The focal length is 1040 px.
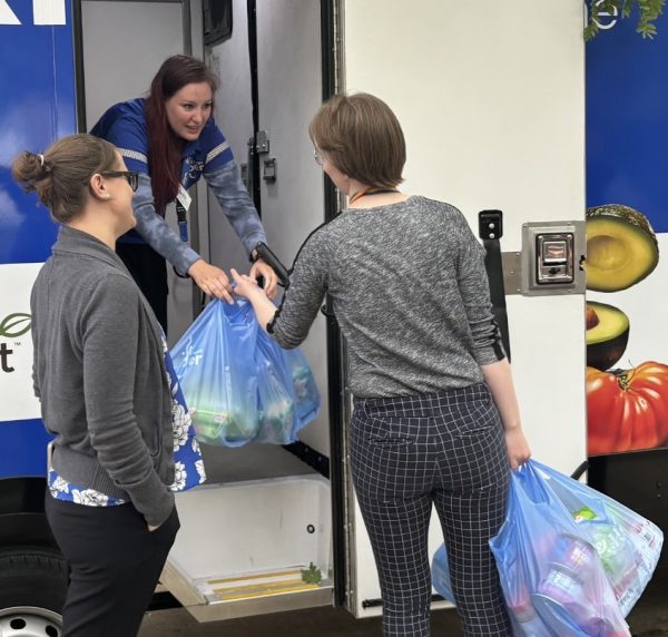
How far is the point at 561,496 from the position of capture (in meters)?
2.63

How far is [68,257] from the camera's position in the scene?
2.02m

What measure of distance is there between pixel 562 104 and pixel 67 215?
70.8 inches

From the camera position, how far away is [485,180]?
3.23 m

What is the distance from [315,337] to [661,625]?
5.80ft

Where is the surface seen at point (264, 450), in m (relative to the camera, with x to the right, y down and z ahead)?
(-0.29, 0.54, 4.29)

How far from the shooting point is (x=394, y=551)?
7.66 ft

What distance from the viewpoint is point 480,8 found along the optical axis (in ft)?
10.4

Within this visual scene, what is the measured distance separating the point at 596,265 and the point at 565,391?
1.42 ft

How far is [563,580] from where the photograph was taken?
2.45 metres

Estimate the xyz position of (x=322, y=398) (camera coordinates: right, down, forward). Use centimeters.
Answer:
(-4, 29, 379)

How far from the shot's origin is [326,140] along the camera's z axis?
224 centimetres

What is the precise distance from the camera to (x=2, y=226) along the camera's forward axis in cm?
272

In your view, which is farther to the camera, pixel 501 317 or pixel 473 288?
pixel 501 317

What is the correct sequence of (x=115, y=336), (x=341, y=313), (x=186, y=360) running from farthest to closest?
(x=186, y=360) > (x=341, y=313) > (x=115, y=336)

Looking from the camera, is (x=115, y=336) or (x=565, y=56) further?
(x=565, y=56)

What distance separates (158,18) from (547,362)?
2.91 meters

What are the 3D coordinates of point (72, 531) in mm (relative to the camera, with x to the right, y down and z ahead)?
(-509, 416, 2029)

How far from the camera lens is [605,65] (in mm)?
3389

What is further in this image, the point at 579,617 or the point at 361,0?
the point at 361,0

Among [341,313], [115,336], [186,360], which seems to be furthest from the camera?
[186,360]

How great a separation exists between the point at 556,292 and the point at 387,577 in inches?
51.0

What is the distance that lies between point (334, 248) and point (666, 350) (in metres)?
1.73
